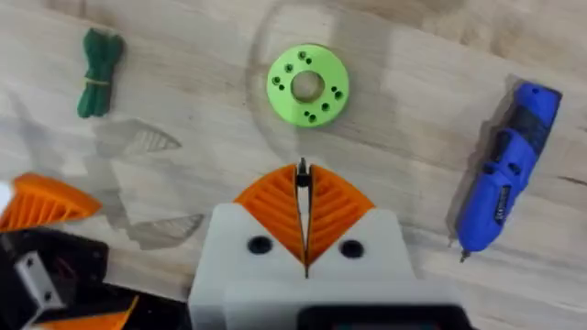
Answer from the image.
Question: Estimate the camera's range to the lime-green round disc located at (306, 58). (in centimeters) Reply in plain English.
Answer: The lime-green round disc located at (306, 58) is at a depth of 35.1 cm.

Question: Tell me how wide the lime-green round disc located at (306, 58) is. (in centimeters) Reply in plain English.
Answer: The width across the lime-green round disc located at (306, 58) works out to 8.7 cm.

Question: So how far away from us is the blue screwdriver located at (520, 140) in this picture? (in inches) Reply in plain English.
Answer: From the viewpoint of this photo, the blue screwdriver located at (520, 140) is 14.2 in away.

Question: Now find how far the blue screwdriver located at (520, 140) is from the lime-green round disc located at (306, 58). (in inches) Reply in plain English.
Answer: The distance of the lime-green round disc located at (306, 58) from the blue screwdriver located at (520, 140) is about 9.7 in.

